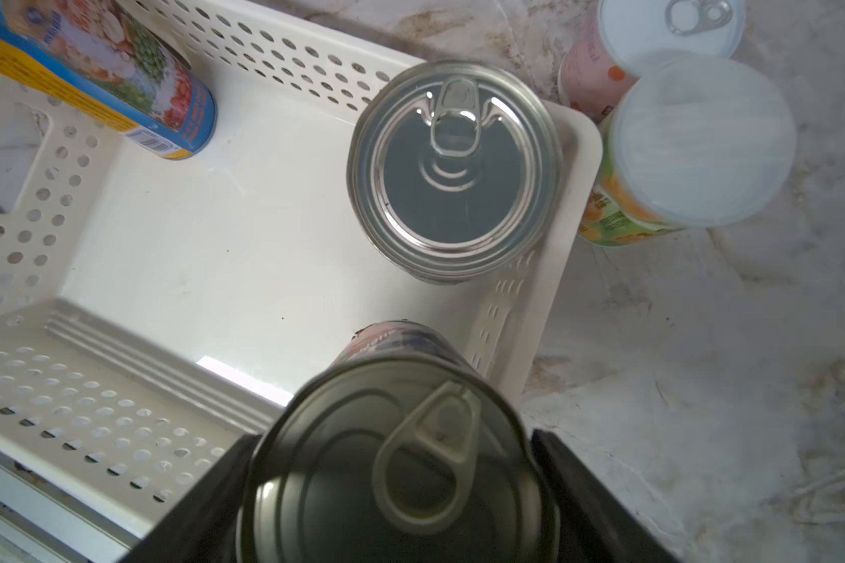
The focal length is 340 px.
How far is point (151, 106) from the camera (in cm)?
21.3
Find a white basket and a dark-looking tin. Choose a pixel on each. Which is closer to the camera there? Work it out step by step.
White basket: at (216, 256), depth: about 25.9 cm
Dark-looking tin: at (455, 149), depth: about 14.0 cm
Depths: 14.0 < 25.9
Closer to the camera: dark-looking tin
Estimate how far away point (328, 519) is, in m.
0.082
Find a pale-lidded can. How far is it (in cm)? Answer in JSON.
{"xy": [24, 14], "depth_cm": 14.4}
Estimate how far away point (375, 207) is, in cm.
14.0
